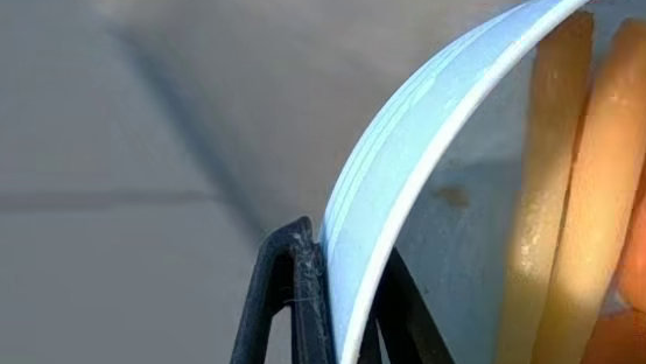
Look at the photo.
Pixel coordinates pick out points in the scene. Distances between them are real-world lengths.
How far off is pixel (268, 67) from pixel (229, 288)? Tell me briefly.
Answer: Estimated: 8.1 inches.
Estimate, in the real 3D scene, the distance from pixel (138, 112) to pixel (47, 197). Tell me briefly.
Answer: Around 6.9 inches.
Measure the straight-line distance from pixel (278, 196) to pixel (105, 58). Tell me briefly.
Answer: 7.9 inches or so.
